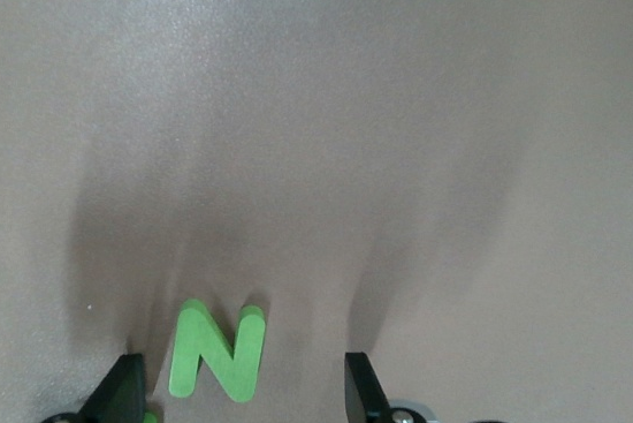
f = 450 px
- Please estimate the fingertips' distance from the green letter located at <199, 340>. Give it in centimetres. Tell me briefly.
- The green letter located at <199, 340> is 2.6 centimeters away.
